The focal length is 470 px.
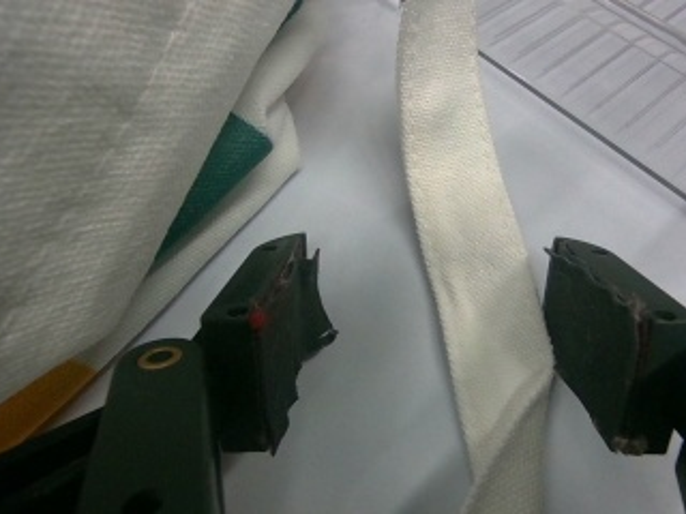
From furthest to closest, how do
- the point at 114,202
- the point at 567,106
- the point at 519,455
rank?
the point at 567,106 > the point at 519,455 > the point at 114,202

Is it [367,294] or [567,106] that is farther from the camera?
[567,106]

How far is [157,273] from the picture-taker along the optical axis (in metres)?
0.105

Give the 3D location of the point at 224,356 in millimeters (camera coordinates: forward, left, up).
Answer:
(70, 17, -15)

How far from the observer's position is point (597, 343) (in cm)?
7.4

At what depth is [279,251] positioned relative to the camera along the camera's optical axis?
90mm

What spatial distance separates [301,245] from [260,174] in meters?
0.031

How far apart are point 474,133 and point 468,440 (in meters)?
0.072

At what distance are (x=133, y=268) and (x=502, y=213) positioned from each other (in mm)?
79

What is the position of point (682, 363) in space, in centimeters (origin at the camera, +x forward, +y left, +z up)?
(6.4, -5.0, -1.6)

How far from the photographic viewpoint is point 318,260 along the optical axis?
11.5 centimetres

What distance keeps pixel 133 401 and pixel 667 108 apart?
163 mm

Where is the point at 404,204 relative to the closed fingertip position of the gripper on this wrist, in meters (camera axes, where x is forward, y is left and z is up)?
(0.012, 0.004, 0.022)

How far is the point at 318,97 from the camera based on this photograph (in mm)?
146

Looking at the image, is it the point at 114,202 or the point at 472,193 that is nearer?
the point at 114,202

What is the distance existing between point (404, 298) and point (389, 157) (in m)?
0.044

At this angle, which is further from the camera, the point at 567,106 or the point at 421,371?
the point at 567,106

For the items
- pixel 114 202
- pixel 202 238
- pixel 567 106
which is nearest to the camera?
pixel 114 202

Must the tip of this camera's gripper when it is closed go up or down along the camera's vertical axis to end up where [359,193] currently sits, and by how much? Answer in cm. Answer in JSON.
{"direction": "up", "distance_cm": 2.5}

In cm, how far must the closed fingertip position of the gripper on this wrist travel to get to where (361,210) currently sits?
2.8

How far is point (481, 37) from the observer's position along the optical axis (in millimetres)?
156

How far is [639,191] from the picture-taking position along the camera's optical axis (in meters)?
0.122

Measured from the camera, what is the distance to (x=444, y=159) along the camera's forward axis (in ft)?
0.371

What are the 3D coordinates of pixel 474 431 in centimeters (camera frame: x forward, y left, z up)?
(9.3, -2.7, -3.6)

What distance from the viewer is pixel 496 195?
0.364 feet

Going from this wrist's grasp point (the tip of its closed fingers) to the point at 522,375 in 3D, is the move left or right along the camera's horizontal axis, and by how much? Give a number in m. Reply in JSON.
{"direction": "right", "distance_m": 0.018}

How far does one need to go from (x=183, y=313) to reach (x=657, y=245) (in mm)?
120
